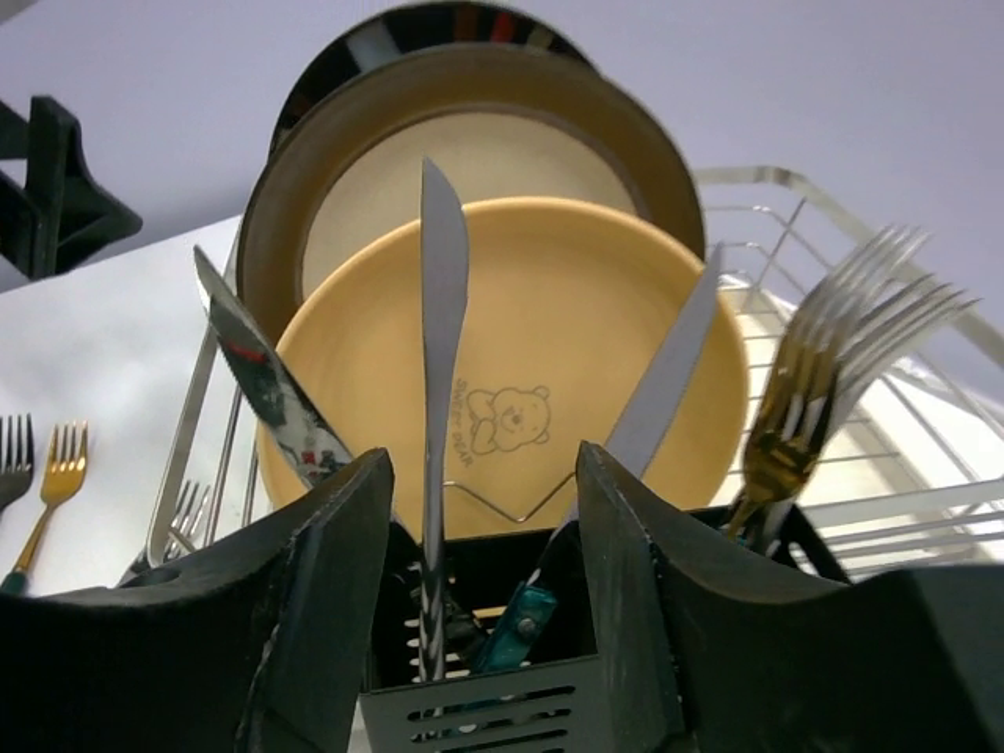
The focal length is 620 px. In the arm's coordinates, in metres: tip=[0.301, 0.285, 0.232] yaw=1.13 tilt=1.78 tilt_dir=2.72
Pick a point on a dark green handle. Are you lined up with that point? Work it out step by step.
Dark green handle: at (19, 581)
Going straight down, the gripper lands at: (480, 647)
Offset right in the image ≈ -0.256 m
Offset up in the image ≈ 0.094 m
Image right, in the arm's axes = (cos(yaw), sin(yaw)) = (cos(1.13), sin(1.13)) = (0.427, 0.904)
Image up, in the arm's axes = (-sin(yaw), cos(yaw)) = (-0.904, 0.427)
Move = offset right · image right + offset up · image up = -0.256 · (0.427, 0.904) + 0.094 · (-0.904, 0.427) = (-0.194, -0.191) m
New position = tip + move = (0.301, 0.285) + (-0.194, -0.191) = (0.107, 0.094) m
Distance to move = √((-0.194)² + (-0.191)²) = 0.272 m
Lined up (within 0.02 m)? 0.272 ≥ 0.02, so no
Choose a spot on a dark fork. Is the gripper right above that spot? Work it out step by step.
Dark fork: at (16, 427)
Going straight down, the gripper lands at: (480, 647)
Offset right in the image ≈ -0.318 m
Offset up in the image ≈ 0.201 m
Image right, in the arm's axes = (cos(yaw), sin(yaw)) = (cos(1.13), sin(1.13)) = (0.427, 0.904)
Image up, in the arm's axes = (-sin(yaw), cos(yaw)) = (-0.904, 0.427)
Move = offset right · image right + offset up · image up = -0.318 · (0.427, 0.904) + 0.201 · (-0.904, 0.427) = (-0.317, -0.202) m
New position = tip + move = (0.301, 0.285) + (-0.317, -0.202) = (-0.016, 0.083) m
Distance to move = √((-0.317)² + (-0.202)²) = 0.376 m
Lined up (within 0.02 m)? 0.376 ≥ 0.02, so no
